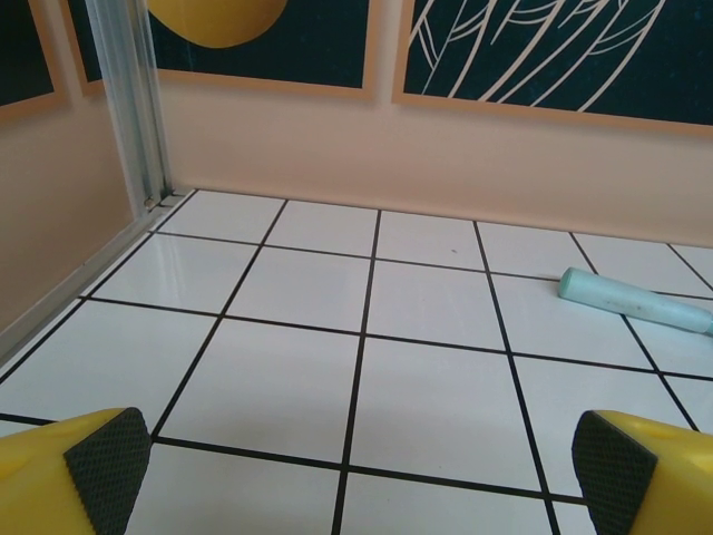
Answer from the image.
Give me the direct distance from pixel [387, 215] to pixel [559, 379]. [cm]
Best guess: 23.8 centimeters.

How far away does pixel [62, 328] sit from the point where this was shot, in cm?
The camera is 28.5 centimeters from pixel [62, 328].

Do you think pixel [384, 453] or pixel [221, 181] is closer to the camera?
Pixel [384, 453] is the nearer one.

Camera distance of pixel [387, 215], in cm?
It's about 45.6 centimeters away.

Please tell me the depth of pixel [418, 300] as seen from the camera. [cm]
Somewhere near 33.9 centimeters.

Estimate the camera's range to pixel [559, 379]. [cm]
Roughly 27.9 centimeters.

